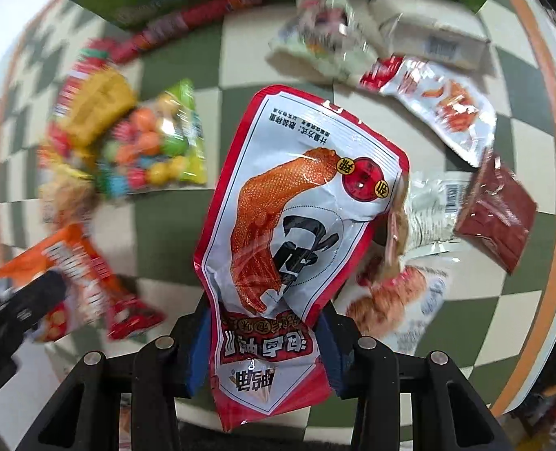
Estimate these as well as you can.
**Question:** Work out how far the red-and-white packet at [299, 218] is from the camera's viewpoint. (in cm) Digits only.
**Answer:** 10.1

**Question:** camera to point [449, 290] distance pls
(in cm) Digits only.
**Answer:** 18.4

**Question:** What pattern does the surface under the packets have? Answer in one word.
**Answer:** Striped

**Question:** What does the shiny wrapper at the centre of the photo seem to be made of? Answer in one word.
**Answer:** Plastic

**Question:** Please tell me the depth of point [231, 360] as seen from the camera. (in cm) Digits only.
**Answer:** 11.1

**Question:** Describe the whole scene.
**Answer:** Many colourful snack packets and wrappers are scattered over a surface seen from above. A large red and white packet with a dark cartoon figure is in the middle, right by the black ribbed gripper fingers at the bottom. Smaller packets in red, brown, white and other colours lie around it.

